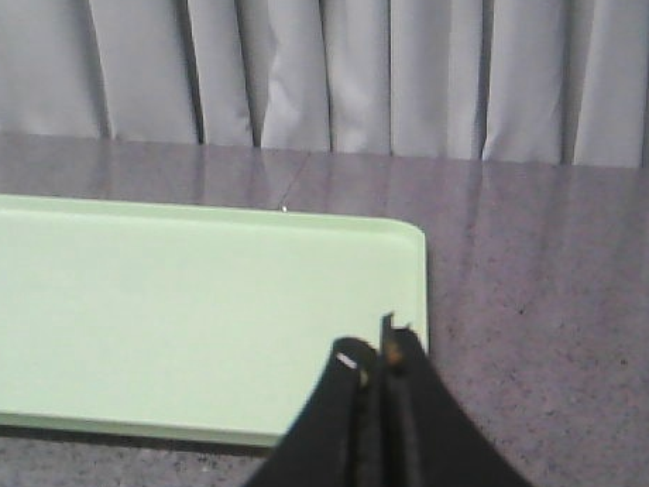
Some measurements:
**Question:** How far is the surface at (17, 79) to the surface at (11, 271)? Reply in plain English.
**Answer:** About 417 millimetres apart.

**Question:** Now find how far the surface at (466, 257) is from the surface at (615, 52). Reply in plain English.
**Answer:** Around 337 millimetres.

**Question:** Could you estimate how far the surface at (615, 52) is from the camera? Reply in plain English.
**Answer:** The depth is 691 millimetres.

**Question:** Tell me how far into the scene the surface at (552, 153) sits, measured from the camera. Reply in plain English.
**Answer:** Around 749 millimetres.

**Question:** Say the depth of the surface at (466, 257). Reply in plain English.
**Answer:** Somewhere near 508 millimetres.

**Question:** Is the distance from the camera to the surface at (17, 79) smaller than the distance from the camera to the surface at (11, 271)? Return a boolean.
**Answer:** false

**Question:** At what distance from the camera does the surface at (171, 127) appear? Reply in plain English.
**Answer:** About 794 millimetres.

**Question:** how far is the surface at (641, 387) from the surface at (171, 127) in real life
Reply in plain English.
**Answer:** Close to 589 millimetres.

